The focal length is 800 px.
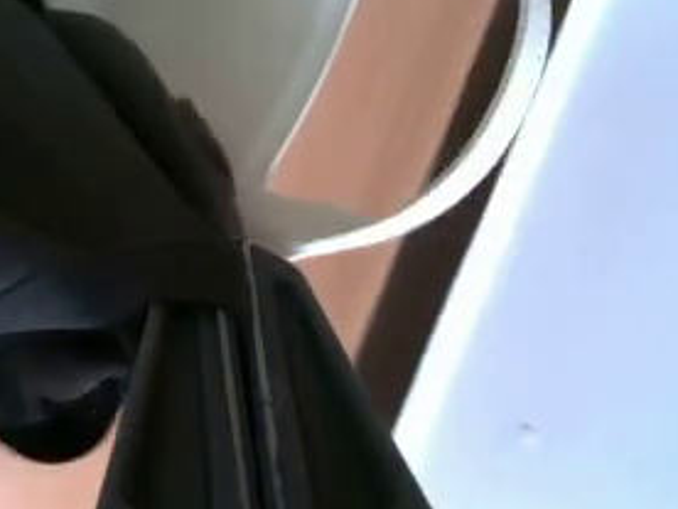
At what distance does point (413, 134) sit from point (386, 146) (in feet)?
0.09

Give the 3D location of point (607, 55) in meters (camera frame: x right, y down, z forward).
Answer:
(0.208, -0.157, 0.702)

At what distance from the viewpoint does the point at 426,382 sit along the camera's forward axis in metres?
0.73

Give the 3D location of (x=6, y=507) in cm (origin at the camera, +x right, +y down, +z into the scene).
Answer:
(-27.1, 20.8, 60.4)

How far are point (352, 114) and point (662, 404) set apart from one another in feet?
1.08

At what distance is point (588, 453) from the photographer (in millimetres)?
592

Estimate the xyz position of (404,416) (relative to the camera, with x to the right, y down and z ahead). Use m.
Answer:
(0.056, 0.147, 0.735)

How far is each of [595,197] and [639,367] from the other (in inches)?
5.65

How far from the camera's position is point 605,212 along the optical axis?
653mm

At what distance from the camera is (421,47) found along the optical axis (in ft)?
2.41

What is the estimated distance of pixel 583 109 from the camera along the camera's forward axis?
27.62 inches

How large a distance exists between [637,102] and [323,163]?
9.48 inches

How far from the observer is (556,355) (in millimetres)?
641

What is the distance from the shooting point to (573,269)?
657 millimetres

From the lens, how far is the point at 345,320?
763 mm

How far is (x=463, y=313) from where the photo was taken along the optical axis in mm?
723
